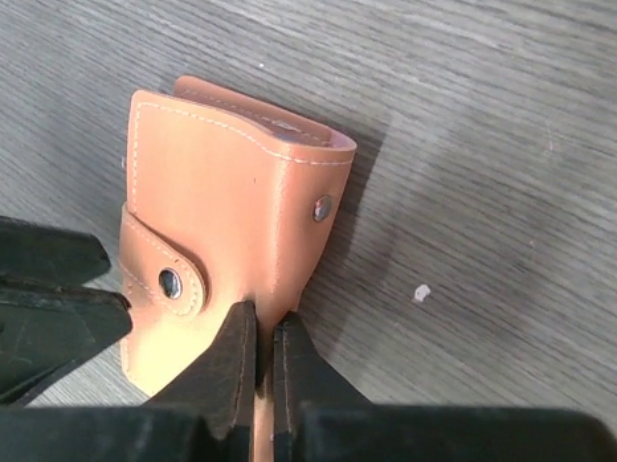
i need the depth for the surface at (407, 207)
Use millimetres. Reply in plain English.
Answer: That's 136 millimeters.
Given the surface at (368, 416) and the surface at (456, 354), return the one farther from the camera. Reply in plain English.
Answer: Probably the surface at (456, 354).
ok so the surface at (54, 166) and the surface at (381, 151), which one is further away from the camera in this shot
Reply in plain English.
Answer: My answer is the surface at (54, 166).
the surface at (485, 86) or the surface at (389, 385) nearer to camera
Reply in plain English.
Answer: Pretty sure it's the surface at (485, 86).
